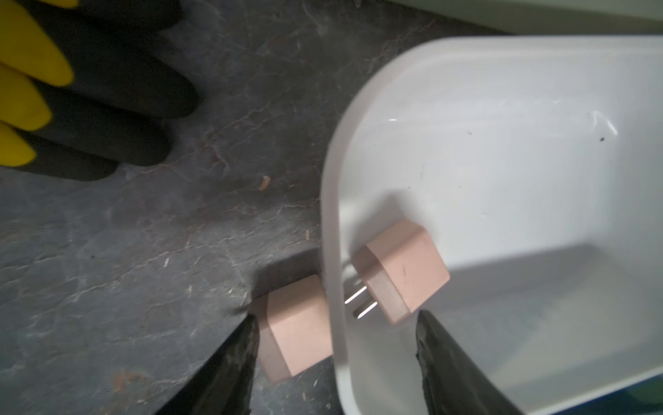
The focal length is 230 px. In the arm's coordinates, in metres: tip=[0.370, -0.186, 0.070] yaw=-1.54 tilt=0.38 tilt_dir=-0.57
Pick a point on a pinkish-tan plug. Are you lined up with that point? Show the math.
Pinkish-tan plug: pixel (291, 312)
Going straight down, the gripper lands at: (333, 333)
Error right in the image: about -0.016 m
Error up in the image: about -0.008 m (measured in the arm's xy plane; from this camera angle, the point appears above the landing spot)
Image right, in the arm's axes = (cos(yaw), sin(yaw)) = (cos(-1.54), sin(-1.54)) = (0.031, -1.000)
Image up, in the arm's axes = (-sin(yaw), cos(yaw)) = (1.000, 0.031)
Move = error right * image right + error up * image up = -0.016 * (0.031, -1.000) + (-0.008) * (1.000, 0.031) = (-0.008, 0.016) m
Target = tip + move = (0.370, -0.186) + (-0.008, 0.016) = (0.362, -0.170) m
Length of the move = sqrt((-0.008)^2 + 0.016^2) = 0.018 m
Lined up (within 0.02 m)? 0.018 < 0.02, so yes
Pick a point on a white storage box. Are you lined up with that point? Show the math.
White storage box: pixel (498, 140)
Going straight down, the gripper lands at: (333, 333)
Error right in the image: about 0.120 m
Error up in the image: about 0.078 m
Image right, in the arm's axes = (cos(yaw), sin(yaw)) = (cos(-1.54), sin(-1.54)) = (0.031, -1.000)
Image up, in the arm's axes = (-sin(yaw), cos(yaw)) = (1.000, 0.031)
Move = error right * image right + error up * image up = 0.120 * (0.031, -1.000) + 0.078 * (1.000, 0.031) = (0.082, -0.118) m
Target = tip + move = (0.370, -0.186) + (0.082, -0.118) = (0.452, -0.304) m
Length of the move = sqrt(0.082^2 + (-0.118)^2) = 0.144 m
Lined up (within 0.02 m)? 0.144 >= 0.02, so no
